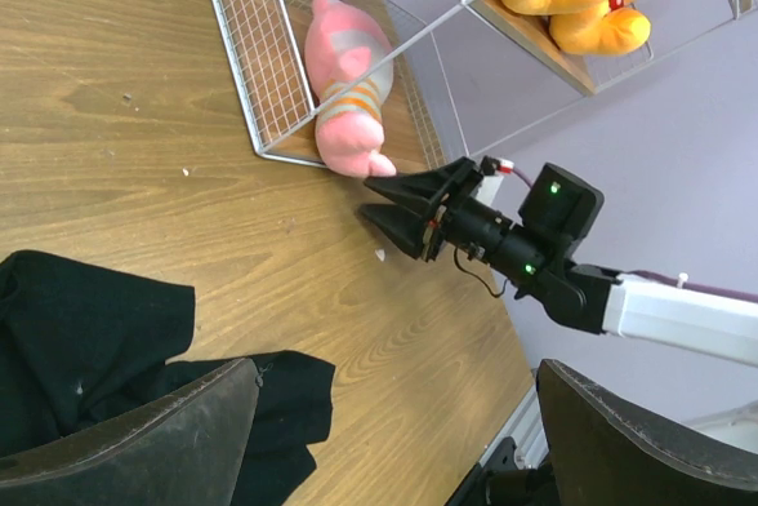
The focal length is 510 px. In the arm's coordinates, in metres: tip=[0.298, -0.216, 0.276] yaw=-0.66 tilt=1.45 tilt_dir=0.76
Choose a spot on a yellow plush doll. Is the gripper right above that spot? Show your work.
Yellow plush doll: pixel (591, 21)
Going straight down, the gripper lands at: (62, 473)
Gap right in the image ~ 0.206 m
Gap up in the image ~ 0.384 m
Image right, in the arm's axes = (cos(yaw), sin(yaw)) = (cos(-0.66), sin(-0.66)) = (0.790, -0.613)
Image up, in the arm's axes = (-sin(yaw), cos(yaw)) = (0.613, 0.790)
Move = gap right * image right + gap up * image up = 0.206 * (0.790, -0.613) + 0.384 * (0.613, 0.790) = (0.398, 0.177) m
Goal = tip + move = (0.298, -0.216) + (0.398, 0.177) = (0.696, -0.039) m
Distance to move = sqrt(0.398**2 + 0.177**2) = 0.436 m
Lined up (within 0.02 m)? 0.436 >= 0.02, so no
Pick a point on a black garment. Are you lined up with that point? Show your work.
Black garment: pixel (90, 334)
Going straight down, the gripper lands at: (62, 473)
Gap right in the image ~ -0.013 m (as if seen from straight overhead; perspective puts the point's pixel right of the landing spot)
Gap up in the image ~ 0.081 m
Image right, in the arm's axes = (cos(yaw), sin(yaw)) = (cos(-0.66), sin(-0.66)) = (0.790, -0.613)
Image up, in the arm's axes = (-sin(yaw), cos(yaw)) = (0.613, 0.790)
Move = gap right * image right + gap up * image up = -0.013 * (0.790, -0.613) + 0.081 * (0.613, 0.790) = (0.039, 0.072) m
Goal = tip + move = (0.298, -0.216) + (0.039, 0.072) = (0.337, -0.144) m
Distance to move = sqrt(0.039**2 + 0.072**2) = 0.082 m
Lined up (within 0.02 m)? 0.082 >= 0.02, so no
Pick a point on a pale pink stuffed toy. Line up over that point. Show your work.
Pale pink stuffed toy: pixel (348, 41)
Going straight down, the gripper lands at: (62, 473)
Gap right in the image ~ 0.094 m
Gap up in the image ~ 0.411 m
Image right, in the arm's axes = (cos(yaw), sin(yaw)) = (cos(-0.66), sin(-0.66)) = (0.790, -0.613)
Image up, in the arm's axes = (-sin(yaw), cos(yaw)) = (0.613, 0.790)
Move = gap right * image right + gap up * image up = 0.094 * (0.790, -0.613) + 0.411 * (0.613, 0.790) = (0.326, 0.267) m
Goal = tip + move = (0.298, -0.216) + (0.326, 0.267) = (0.624, 0.051) m
Distance to move = sqrt(0.326**2 + 0.267**2) = 0.421 m
Lined up to begin with (within 0.02 m)? 0.421 >= 0.02, so no
